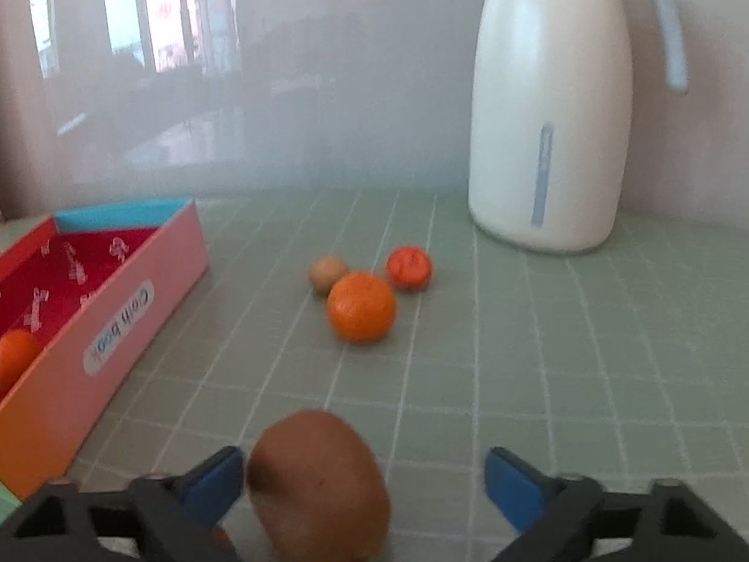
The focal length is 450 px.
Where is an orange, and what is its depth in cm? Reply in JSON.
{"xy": [362, 306], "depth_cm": 23.8}
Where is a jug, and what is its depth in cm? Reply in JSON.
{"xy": [553, 63], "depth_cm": 23.7}
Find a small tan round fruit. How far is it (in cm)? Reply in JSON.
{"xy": [315, 507], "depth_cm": 12.1}
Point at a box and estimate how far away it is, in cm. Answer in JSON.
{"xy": [100, 268], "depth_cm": 34.9}
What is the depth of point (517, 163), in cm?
29.0
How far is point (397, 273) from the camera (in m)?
0.285
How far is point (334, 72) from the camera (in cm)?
38.6
